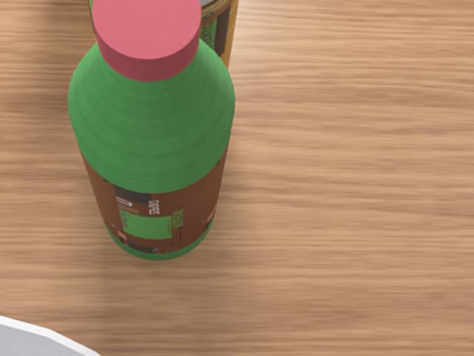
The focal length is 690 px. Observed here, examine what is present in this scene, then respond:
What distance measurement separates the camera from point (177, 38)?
0.624 ft

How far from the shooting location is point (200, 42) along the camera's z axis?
0.223 metres

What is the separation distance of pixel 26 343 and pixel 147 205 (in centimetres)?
8.6

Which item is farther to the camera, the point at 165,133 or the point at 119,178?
the point at 119,178

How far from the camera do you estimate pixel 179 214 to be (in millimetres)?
280

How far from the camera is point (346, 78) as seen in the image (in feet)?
1.287

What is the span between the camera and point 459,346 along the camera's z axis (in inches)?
13.61

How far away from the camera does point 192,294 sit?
1.126 ft

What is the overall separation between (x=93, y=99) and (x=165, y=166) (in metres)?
0.032

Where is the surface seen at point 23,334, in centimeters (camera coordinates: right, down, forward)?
(-8.9, 6.5, 28.9)

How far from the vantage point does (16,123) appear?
1.200 ft

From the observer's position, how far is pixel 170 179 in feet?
0.782

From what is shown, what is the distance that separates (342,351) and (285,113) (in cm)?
13.0

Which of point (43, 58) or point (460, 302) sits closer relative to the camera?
point (460, 302)

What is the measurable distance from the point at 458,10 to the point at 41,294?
0.941 feet

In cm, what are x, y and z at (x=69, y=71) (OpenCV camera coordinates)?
(-9.2, -5.8, 37.9)

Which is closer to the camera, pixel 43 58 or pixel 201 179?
pixel 201 179
